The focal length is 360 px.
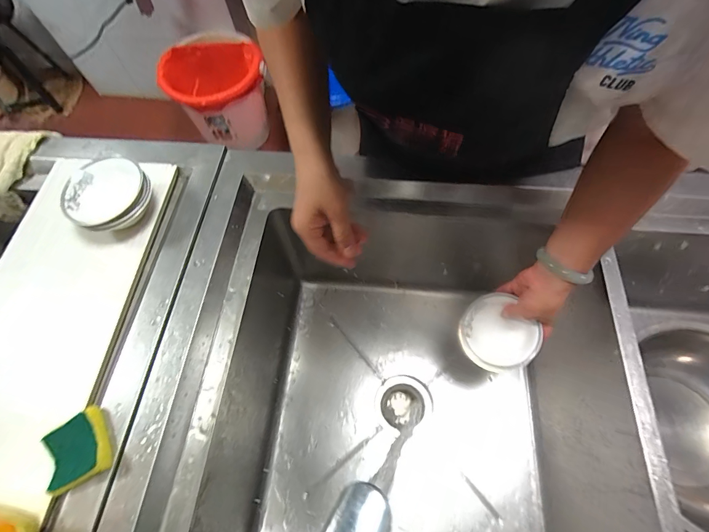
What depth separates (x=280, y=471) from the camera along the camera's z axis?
2.112 ft

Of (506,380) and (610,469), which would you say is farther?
(506,380)

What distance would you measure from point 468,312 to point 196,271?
424 millimetres

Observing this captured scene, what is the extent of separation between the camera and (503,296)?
559 millimetres

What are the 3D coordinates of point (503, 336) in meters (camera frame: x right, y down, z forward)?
(0.237, 0.112, 0.568)

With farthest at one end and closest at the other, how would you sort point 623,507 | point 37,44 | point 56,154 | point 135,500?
1. point 37,44
2. point 56,154
3. point 623,507
4. point 135,500

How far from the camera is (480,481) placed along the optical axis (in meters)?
0.636

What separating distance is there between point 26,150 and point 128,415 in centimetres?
51.9

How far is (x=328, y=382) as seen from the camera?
2.379 feet

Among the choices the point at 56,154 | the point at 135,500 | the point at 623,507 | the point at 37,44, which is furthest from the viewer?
the point at 37,44

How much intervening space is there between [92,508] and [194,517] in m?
0.105

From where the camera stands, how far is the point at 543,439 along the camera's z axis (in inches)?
25.22

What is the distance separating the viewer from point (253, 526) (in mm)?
602

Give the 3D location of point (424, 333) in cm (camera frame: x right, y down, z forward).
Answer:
(14.8, 14.3, 75.7)

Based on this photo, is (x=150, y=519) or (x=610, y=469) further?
(x=610, y=469)

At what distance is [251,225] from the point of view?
55.9 centimetres

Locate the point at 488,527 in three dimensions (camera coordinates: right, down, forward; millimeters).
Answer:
(226, 440, 601)

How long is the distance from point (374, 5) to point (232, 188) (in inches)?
15.51

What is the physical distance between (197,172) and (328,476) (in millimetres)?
577

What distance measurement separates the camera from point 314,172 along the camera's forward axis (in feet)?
1.296

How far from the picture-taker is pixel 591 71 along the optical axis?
0.220 metres

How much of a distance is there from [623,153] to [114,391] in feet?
2.111

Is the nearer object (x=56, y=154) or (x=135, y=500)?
(x=135, y=500)
